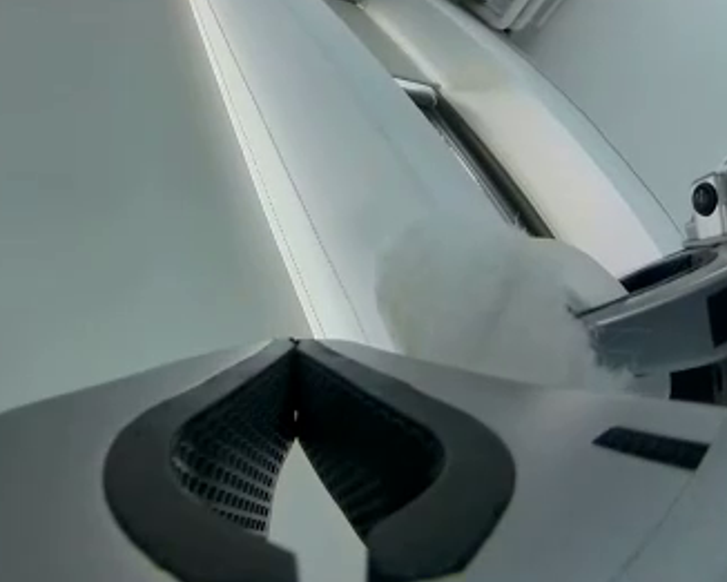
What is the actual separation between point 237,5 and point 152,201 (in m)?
0.390

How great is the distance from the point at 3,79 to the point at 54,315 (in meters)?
0.368

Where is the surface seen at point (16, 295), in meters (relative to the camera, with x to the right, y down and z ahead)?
(-0.300, 0.030, 0.211)

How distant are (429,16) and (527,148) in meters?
0.605

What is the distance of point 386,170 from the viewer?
0.967 ft

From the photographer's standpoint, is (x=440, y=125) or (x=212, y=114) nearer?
(x=212, y=114)

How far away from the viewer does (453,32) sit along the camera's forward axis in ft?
3.057

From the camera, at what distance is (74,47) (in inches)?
12.08

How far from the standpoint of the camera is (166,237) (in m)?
0.320

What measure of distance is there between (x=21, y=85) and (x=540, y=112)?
1.197 meters

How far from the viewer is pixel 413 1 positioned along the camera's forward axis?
97.4 centimetres

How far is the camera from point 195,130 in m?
0.393

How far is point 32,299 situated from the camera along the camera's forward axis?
0.220 metres

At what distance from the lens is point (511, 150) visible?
0.969 meters

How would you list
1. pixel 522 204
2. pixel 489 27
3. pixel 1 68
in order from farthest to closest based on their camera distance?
pixel 489 27 → pixel 522 204 → pixel 1 68

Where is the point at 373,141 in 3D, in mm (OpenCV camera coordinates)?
(13, -137, 296)

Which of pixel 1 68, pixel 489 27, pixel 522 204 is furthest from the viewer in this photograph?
pixel 489 27

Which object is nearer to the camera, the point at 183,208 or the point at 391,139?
the point at 391,139

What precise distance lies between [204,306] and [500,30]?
2.438 meters

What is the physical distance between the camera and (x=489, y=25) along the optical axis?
167.0cm

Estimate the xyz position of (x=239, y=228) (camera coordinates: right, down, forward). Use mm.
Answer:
(-147, -70, 379)

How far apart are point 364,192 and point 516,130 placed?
86.7 centimetres

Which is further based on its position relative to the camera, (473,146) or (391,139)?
(473,146)
